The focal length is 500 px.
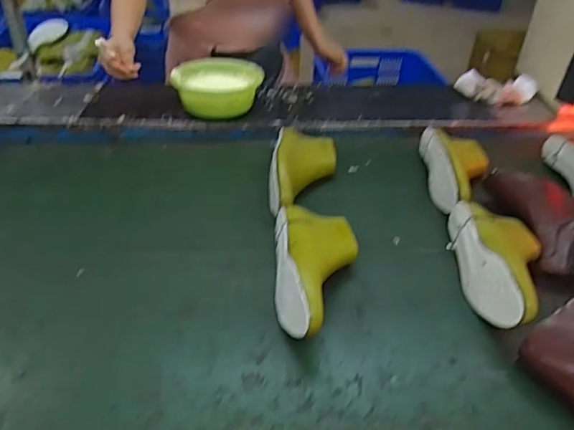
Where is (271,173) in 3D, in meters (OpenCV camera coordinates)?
(-0.027, -0.074, 0.887)

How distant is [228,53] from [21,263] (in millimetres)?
701

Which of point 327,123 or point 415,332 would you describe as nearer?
point 415,332

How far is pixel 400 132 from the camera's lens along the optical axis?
1070 mm

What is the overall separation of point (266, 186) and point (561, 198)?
49.5 centimetres

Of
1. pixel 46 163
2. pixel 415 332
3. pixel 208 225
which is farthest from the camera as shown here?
pixel 46 163

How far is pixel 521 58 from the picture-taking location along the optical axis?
1319 mm

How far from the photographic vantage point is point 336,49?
57.68 inches

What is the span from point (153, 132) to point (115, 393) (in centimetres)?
60.4

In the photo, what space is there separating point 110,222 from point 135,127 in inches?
11.73

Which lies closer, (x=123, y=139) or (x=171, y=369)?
(x=171, y=369)

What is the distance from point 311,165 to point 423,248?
0.241m

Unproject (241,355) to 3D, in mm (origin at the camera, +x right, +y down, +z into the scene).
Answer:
(-58, 177, 638)

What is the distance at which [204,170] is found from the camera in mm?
949

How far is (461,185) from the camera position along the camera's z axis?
850 millimetres

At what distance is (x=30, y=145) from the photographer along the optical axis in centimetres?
102.6

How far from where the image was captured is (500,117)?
1138 millimetres

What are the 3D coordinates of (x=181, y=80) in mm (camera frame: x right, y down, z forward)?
(-229, -291, 1089)

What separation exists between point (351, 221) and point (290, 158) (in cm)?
15.1

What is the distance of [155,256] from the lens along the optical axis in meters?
0.776

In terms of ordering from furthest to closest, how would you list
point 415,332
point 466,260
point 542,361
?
point 466,260, point 415,332, point 542,361

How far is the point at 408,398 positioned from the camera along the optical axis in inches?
23.32
